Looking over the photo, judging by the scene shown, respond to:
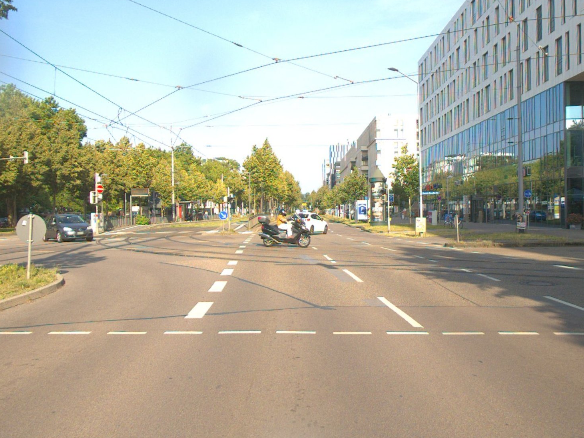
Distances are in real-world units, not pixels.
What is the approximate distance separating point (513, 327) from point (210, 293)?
18.6ft

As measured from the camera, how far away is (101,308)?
10.2 meters

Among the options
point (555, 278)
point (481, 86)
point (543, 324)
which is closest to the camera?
point (543, 324)

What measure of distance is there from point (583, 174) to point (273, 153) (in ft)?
120

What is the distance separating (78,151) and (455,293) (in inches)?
2764

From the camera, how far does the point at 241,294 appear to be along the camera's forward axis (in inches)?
463

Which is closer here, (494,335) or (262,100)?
(494,335)

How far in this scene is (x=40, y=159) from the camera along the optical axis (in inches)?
2599

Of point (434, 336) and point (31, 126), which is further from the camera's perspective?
point (31, 126)

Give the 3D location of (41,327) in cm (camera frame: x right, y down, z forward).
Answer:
(-330, 136, 869)

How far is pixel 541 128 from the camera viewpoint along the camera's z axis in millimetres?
52933

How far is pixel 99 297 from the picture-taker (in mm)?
11536

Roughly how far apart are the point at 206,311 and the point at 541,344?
480cm

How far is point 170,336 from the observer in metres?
7.95

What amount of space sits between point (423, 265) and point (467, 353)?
34.5 ft

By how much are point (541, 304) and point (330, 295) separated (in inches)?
139

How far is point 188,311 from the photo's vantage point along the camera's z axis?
975 centimetres

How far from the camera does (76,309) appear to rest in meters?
10.0

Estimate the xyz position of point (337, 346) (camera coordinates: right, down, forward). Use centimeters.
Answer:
(51, 136, 726)

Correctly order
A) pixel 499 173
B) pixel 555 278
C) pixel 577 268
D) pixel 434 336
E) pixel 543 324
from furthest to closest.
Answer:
pixel 499 173, pixel 577 268, pixel 555 278, pixel 543 324, pixel 434 336

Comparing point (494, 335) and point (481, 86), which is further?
point (481, 86)

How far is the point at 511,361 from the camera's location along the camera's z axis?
6561 mm

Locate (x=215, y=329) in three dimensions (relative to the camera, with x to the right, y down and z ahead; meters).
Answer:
(-0.98, 1.35, 8.36)
